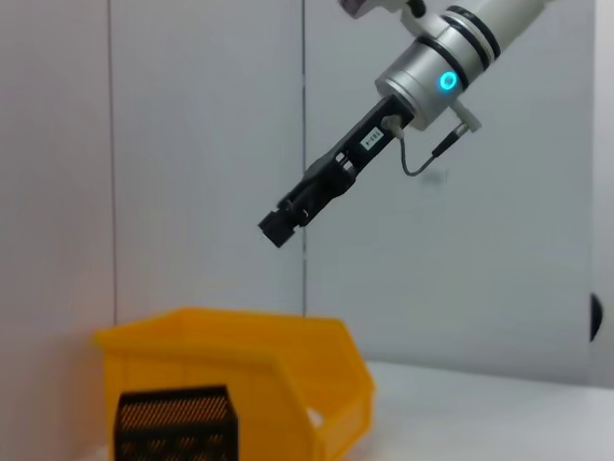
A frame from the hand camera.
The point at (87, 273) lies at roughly 0.627 metres from the camera.
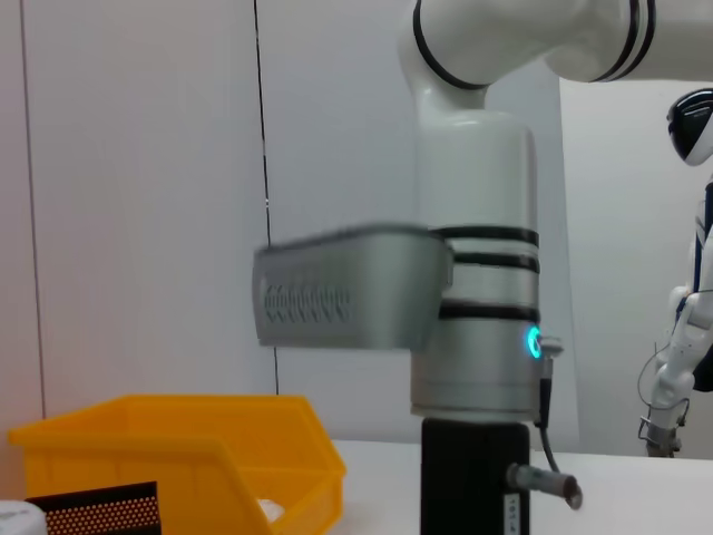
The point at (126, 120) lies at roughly 0.718 metres from the camera.
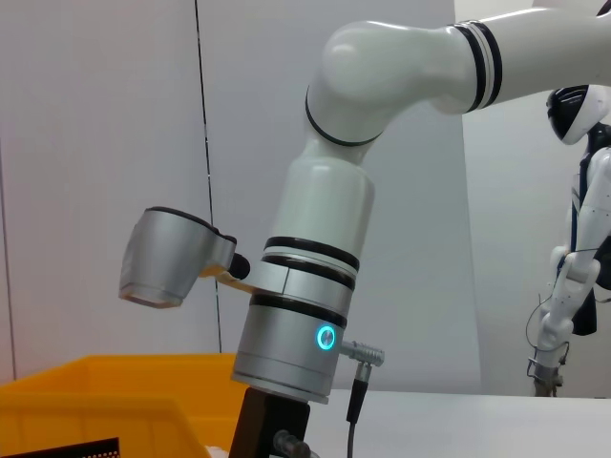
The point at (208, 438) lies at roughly 0.558 metres from the camera.
